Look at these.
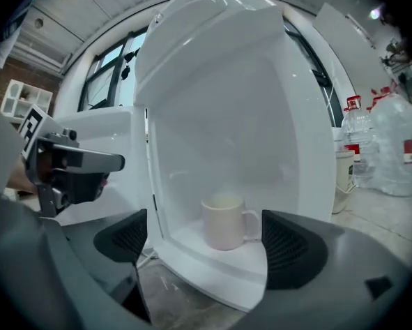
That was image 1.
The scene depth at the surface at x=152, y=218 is 0.221 m.
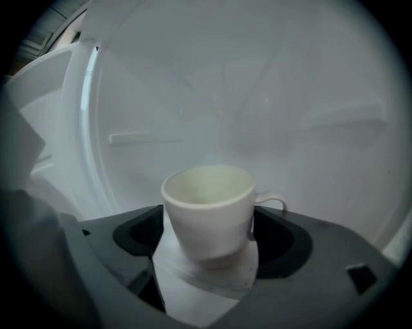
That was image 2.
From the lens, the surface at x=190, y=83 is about 0.159 m away.
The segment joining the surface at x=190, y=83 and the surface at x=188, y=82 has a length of 0.005 m.
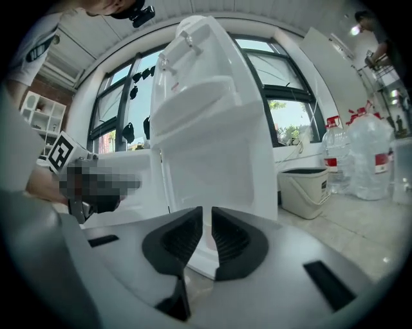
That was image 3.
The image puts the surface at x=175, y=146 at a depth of 0.266 m.
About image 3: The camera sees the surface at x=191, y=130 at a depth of 0.188 m.
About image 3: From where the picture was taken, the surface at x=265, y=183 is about 0.147 m away.
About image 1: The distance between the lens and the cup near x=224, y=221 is 0.162 m.
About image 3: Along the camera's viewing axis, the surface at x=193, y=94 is 0.138 m out.
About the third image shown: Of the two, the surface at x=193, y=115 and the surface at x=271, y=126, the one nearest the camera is the surface at x=193, y=115.
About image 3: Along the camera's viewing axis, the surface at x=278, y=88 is 0.833 m out.
